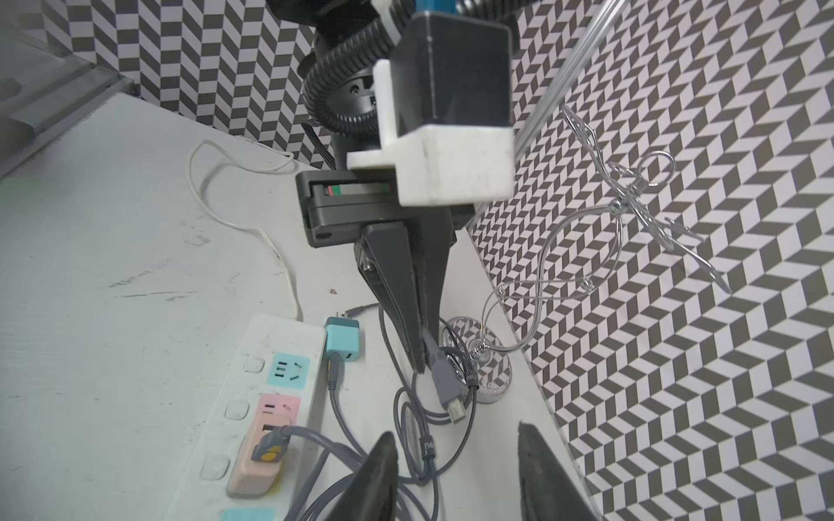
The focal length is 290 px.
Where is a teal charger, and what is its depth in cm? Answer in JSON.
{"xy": [343, 328], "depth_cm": 38.5}
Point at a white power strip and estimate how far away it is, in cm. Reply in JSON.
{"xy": [279, 341], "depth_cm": 32.7}
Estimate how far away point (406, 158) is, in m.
0.086
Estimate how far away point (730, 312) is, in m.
0.355
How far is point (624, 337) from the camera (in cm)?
44.5
